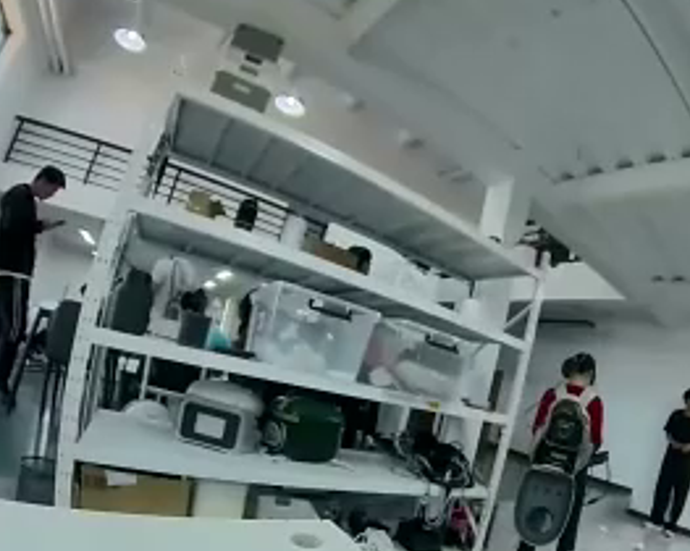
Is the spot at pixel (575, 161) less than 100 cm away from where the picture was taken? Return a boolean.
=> false
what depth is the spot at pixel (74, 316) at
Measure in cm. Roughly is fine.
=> around 237 cm
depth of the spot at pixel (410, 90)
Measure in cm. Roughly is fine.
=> around 235 cm
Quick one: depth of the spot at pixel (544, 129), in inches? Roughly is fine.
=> around 95 in
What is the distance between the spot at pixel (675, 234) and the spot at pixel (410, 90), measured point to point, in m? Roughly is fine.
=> around 2.49 m
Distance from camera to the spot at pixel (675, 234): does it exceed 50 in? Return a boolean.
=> true
